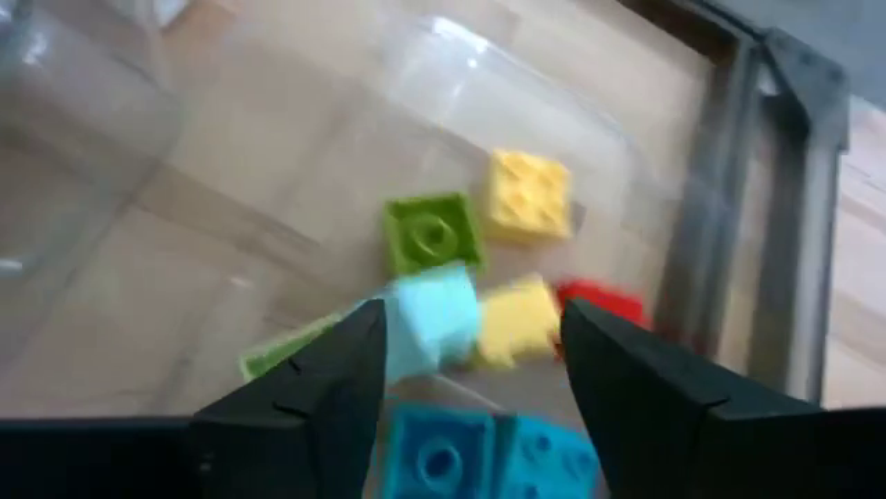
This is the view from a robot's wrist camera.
Q1. Should the gripper move to the right or to the left in order to pull away from the small yellow block at 521,312?
A1. left

Q2. Which direction should the gripper move sideways to line up with the teal block at 432,307?
A2. left

